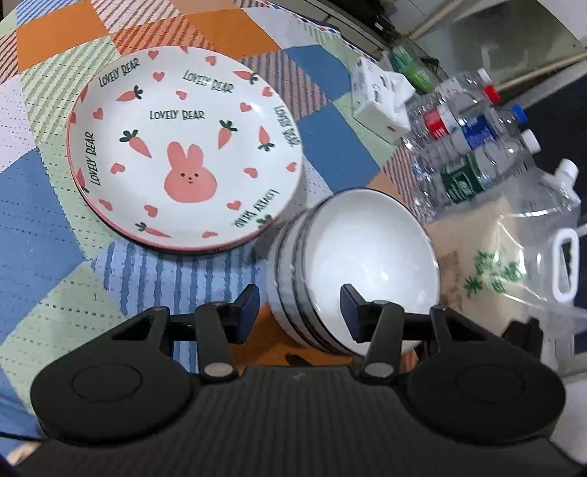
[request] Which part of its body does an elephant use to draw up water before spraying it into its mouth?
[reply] Its trunk
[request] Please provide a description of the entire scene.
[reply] A black gripper is positioned over a table covered with a colourful patchwork-patterned cloth. A decorated plate with a rabbit design lies on the left, and round white dishware stands near the gripper's fingers. Several clear plastic bottles, a small white box and a translucent jug are on the right.
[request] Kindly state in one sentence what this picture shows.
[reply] The picture shows a black gripper above a patterned tabletop with white dishware, clear bottles and other household items.
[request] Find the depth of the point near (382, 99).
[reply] Around 37.4 cm.
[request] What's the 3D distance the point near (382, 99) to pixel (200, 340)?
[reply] Around 41.0 cm.
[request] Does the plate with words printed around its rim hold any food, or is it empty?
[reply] The plate with printed words around its rim is empty.
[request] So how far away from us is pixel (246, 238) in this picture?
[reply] Around 18.5 cm.
